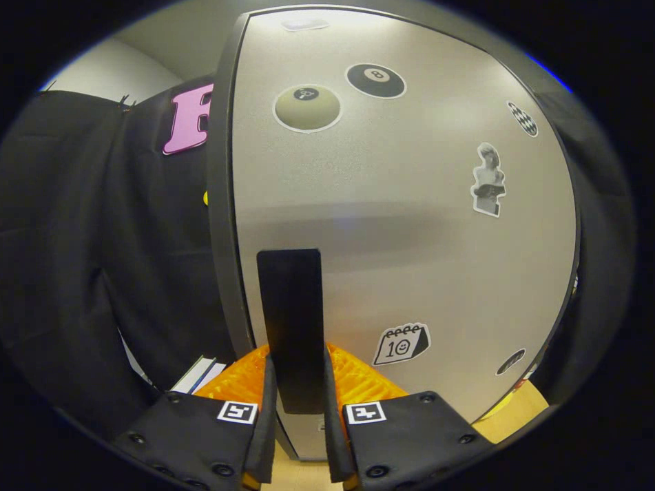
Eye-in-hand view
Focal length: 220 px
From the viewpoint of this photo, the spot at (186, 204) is 50.4 cm away.
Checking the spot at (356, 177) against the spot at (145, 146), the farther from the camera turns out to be the spot at (145, 146).
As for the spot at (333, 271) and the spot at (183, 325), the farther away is the spot at (183, 325).
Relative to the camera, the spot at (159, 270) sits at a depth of 49.8 cm.
